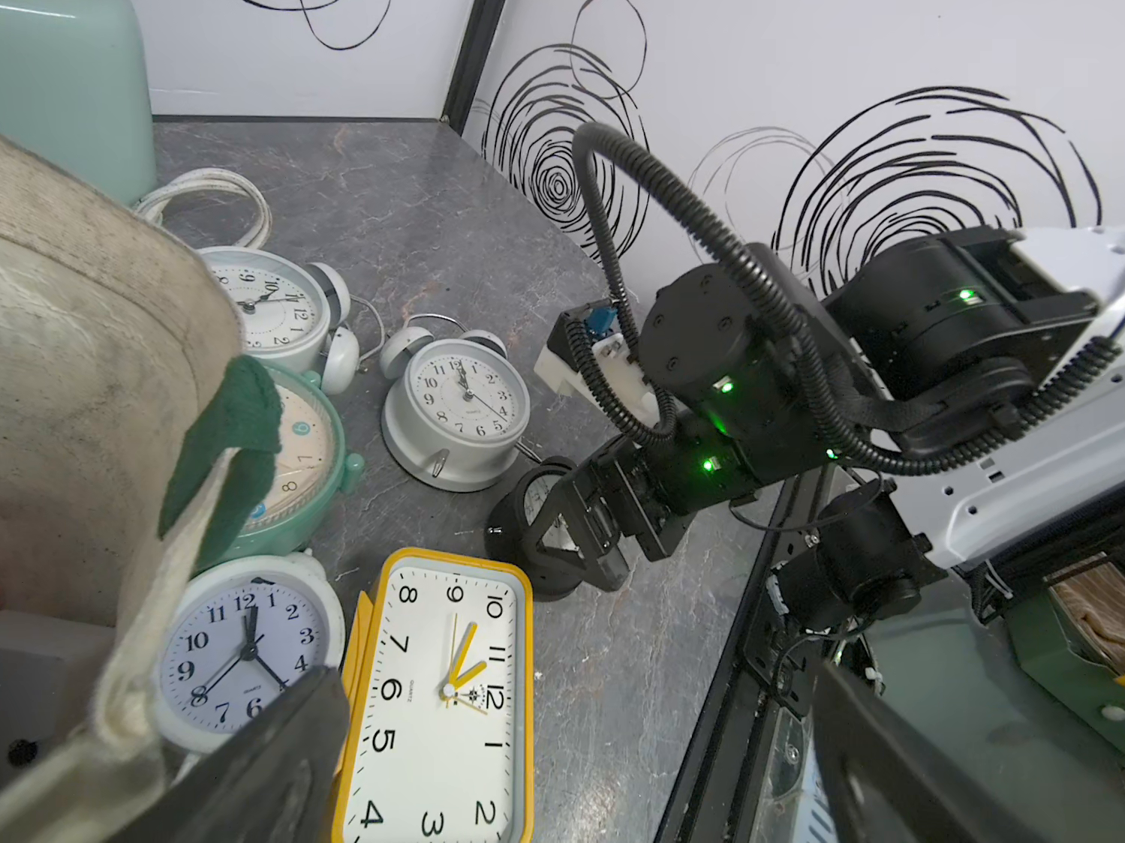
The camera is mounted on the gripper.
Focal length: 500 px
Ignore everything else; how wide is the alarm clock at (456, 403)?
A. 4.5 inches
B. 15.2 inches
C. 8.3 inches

A. 4.5 inches

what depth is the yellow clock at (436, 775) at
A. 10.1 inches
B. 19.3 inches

A. 10.1 inches

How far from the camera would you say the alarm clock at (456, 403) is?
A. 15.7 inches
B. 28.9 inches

A. 15.7 inches

